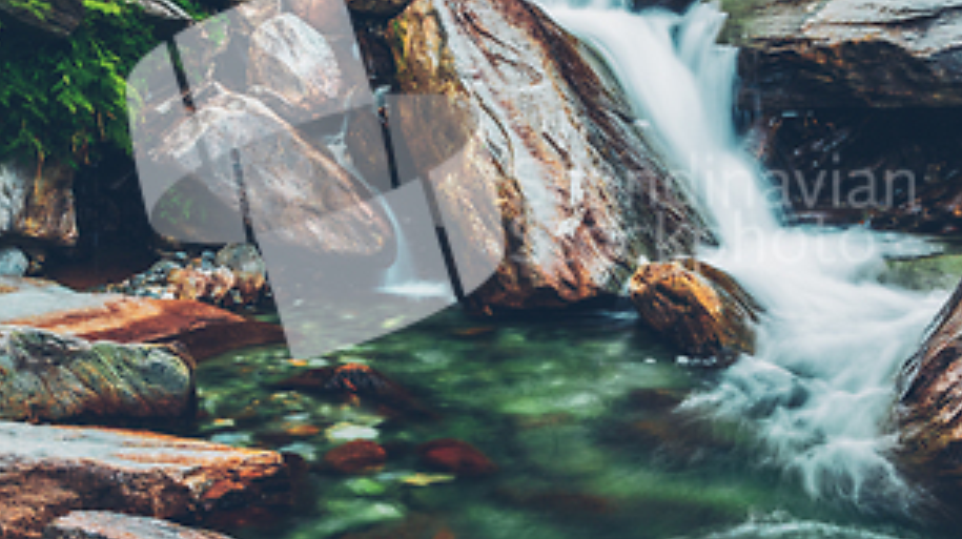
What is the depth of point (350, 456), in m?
4.793
